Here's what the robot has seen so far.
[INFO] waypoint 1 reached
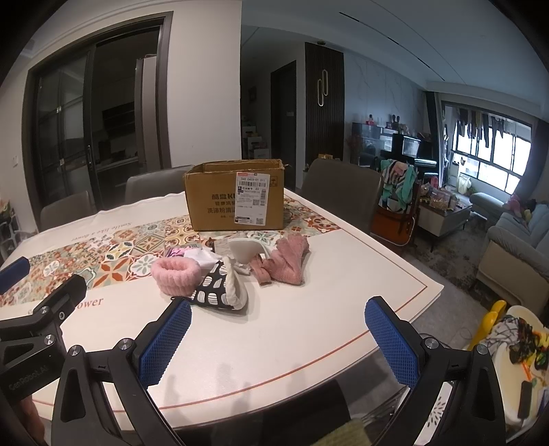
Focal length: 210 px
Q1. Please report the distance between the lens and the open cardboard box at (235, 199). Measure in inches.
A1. 19 in

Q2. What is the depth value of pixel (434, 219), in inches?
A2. 62 in

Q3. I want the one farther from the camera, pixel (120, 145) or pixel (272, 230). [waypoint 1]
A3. pixel (120, 145)

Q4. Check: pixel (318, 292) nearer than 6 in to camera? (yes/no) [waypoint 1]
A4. no

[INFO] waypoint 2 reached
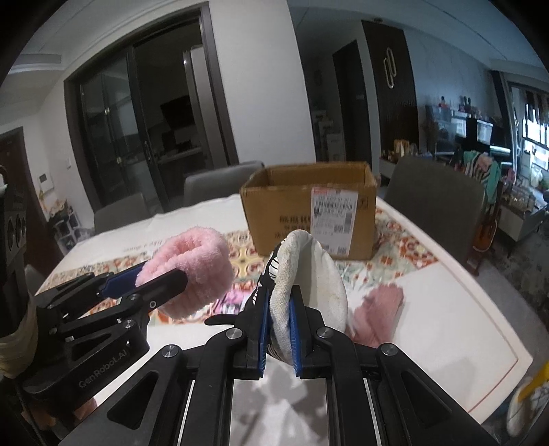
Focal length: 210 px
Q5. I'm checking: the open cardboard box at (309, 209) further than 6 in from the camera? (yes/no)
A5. yes

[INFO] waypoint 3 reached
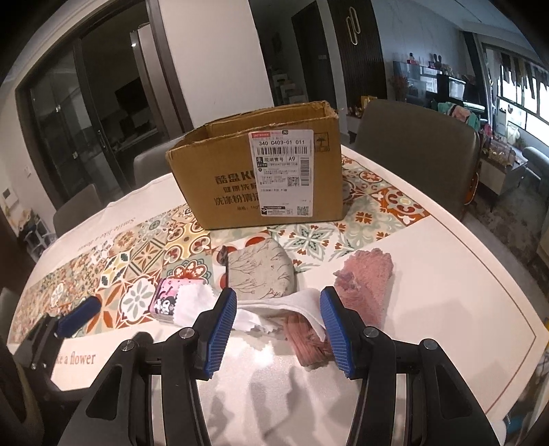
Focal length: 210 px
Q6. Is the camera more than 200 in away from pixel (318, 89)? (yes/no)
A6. no

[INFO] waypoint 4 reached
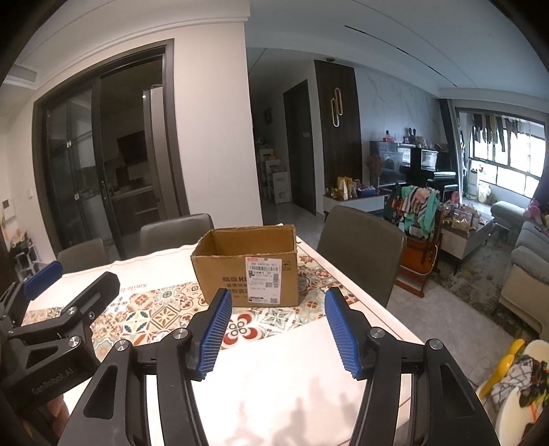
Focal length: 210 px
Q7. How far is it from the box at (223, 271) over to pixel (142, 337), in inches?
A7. 11 in

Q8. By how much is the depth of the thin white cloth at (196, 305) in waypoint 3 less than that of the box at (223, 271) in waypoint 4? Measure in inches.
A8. 9 in

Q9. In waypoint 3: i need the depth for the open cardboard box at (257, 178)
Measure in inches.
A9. 10 in

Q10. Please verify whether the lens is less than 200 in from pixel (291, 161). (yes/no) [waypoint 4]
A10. yes

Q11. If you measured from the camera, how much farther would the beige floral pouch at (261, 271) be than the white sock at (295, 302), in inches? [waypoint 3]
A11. 4 in

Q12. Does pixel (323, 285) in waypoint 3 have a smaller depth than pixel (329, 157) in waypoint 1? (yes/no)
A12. yes

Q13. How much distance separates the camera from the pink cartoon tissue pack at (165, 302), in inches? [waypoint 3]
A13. 8 in

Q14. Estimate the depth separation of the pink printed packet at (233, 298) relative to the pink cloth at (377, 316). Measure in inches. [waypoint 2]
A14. 4 in

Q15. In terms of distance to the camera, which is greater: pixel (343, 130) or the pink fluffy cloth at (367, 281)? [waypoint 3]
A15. pixel (343, 130)

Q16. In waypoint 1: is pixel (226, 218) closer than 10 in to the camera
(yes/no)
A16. no

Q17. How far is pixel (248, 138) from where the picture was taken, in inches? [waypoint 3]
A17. 9 in

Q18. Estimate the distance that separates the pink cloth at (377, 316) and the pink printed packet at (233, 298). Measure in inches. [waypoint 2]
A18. 8 in

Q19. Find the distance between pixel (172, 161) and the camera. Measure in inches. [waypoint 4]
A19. 55 in

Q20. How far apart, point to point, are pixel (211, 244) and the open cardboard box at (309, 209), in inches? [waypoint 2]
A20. 9 in

